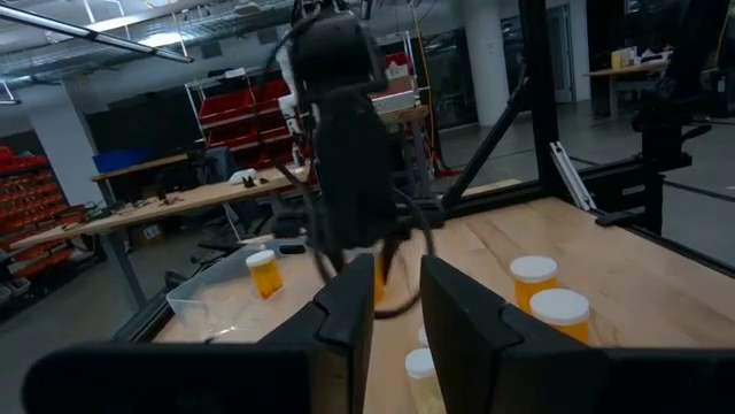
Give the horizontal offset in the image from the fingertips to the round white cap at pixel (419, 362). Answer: 0.027 metres right
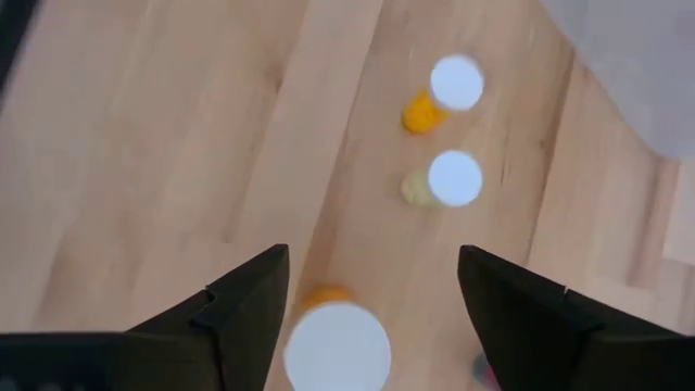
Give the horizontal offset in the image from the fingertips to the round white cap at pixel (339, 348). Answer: 0.013 metres left
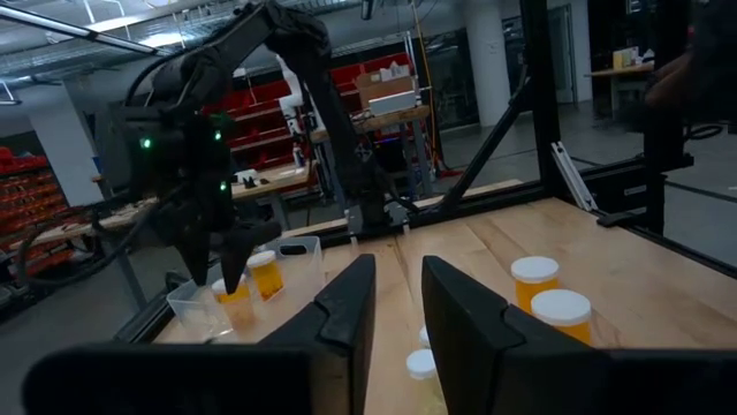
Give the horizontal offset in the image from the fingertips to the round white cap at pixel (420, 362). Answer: 0.027 metres right
